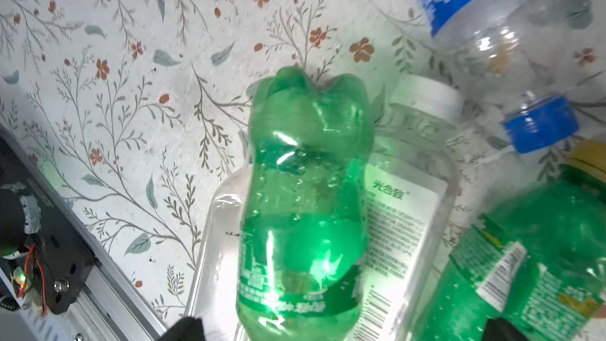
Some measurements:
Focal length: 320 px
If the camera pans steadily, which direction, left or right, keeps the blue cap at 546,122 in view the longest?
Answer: Right.
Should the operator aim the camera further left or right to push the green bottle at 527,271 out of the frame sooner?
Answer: Left.
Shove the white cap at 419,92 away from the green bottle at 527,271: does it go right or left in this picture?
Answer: Left.
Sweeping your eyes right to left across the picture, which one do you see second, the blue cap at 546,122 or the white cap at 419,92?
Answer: The white cap.
